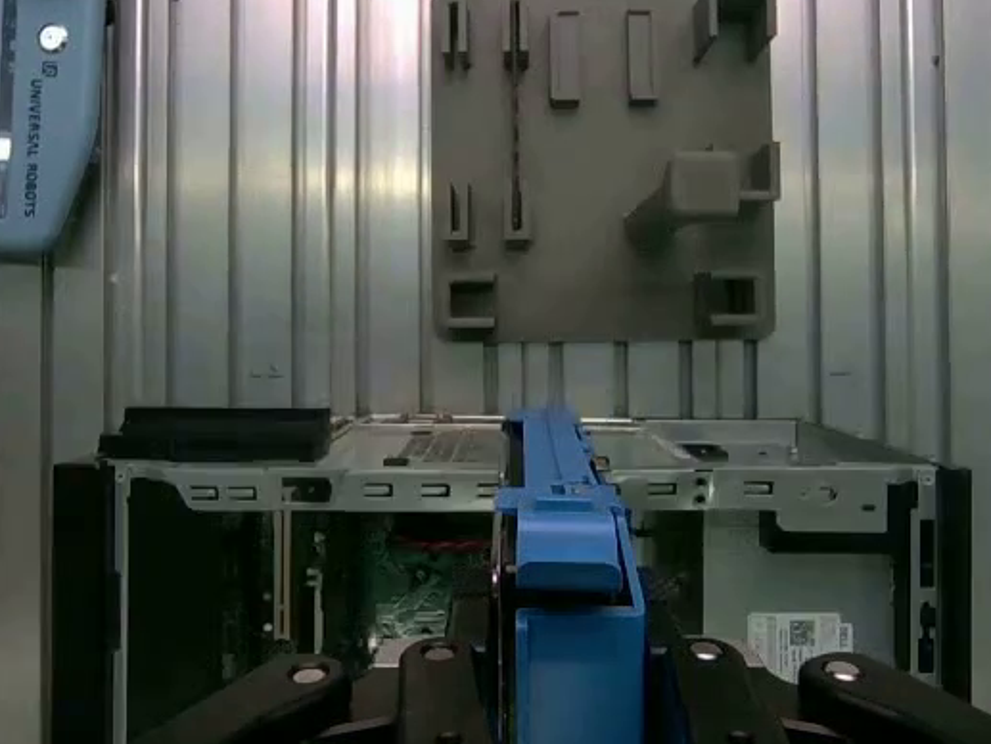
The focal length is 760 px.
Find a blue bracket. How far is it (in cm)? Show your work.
Position in the image: (579, 647)
Endpoints: (519, 590), (638, 581)
Size in the image = √((638 - 519)² + (590 - 581)²) = 119 px
Real size ≈ 2.1 cm
Distance = focal length · real size / size in the image = 760 · 2.1 / 119 = 13.4 cm
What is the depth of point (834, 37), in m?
0.473
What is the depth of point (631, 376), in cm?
46.9
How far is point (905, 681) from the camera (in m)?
0.106
